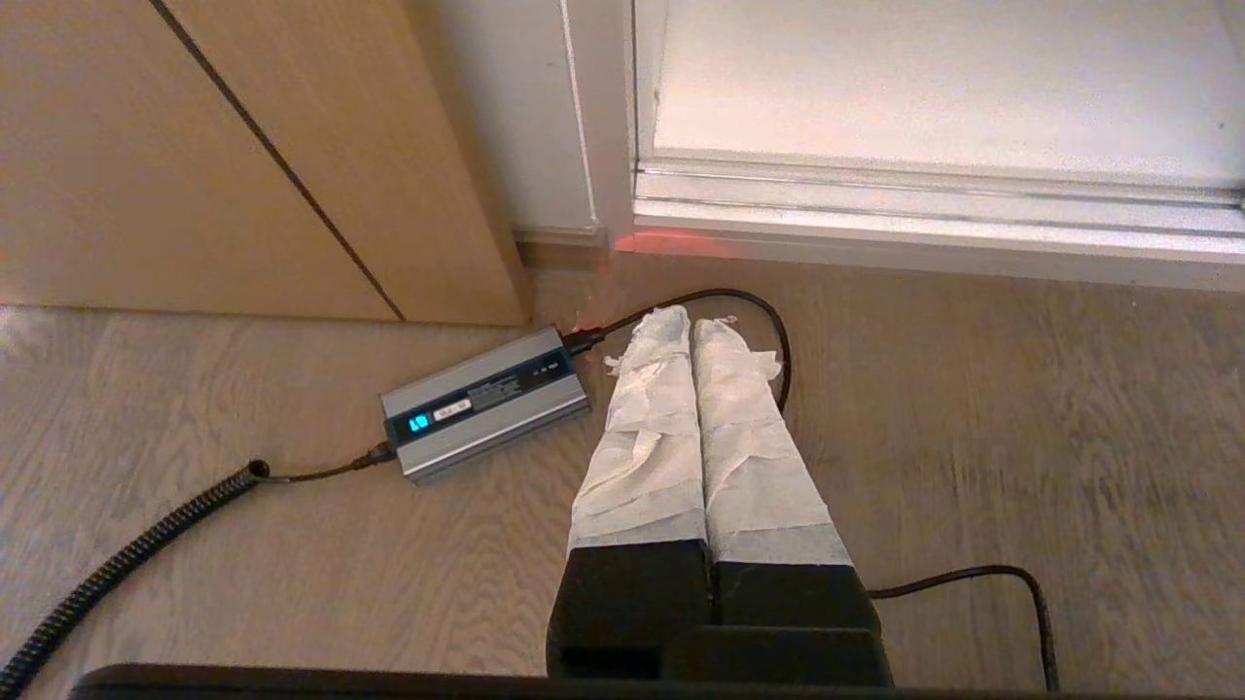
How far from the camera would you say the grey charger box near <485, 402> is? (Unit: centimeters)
74.2 centimeters
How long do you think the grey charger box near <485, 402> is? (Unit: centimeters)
23.0 centimeters
